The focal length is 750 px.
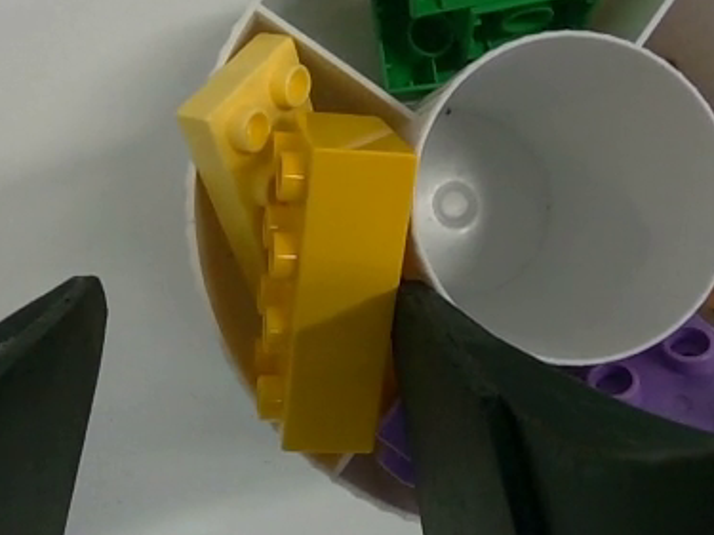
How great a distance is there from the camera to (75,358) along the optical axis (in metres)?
0.13

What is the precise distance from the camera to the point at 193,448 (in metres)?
0.25

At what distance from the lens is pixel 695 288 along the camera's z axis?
146 mm

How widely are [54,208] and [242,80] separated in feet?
0.40

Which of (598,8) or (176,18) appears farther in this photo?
(176,18)

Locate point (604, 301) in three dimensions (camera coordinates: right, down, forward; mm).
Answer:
(52, 7, 166)

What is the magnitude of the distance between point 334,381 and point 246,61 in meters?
0.07

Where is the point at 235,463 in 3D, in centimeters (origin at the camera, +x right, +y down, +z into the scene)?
(-4.2, 6.6, 25.4)

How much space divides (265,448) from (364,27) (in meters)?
0.14

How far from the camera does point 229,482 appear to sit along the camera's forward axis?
254mm

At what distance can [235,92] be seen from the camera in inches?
5.85

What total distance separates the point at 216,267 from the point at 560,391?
0.09 meters

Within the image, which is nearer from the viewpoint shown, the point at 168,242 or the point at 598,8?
the point at 598,8

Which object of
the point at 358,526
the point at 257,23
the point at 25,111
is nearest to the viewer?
the point at 257,23

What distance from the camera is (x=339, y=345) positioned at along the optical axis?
0.473 feet

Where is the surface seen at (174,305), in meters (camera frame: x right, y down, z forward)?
(-0.062, 0.013, 0.248)

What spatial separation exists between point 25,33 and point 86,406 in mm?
156

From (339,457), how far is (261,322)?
34mm

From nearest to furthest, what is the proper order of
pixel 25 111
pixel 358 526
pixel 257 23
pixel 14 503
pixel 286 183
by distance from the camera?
pixel 14 503 < pixel 286 183 < pixel 257 23 < pixel 25 111 < pixel 358 526

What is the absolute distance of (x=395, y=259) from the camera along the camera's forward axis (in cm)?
13.9

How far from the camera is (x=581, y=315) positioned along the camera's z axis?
6.59 inches

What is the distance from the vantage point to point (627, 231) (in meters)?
0.17

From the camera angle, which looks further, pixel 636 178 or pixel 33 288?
pixel 33 288
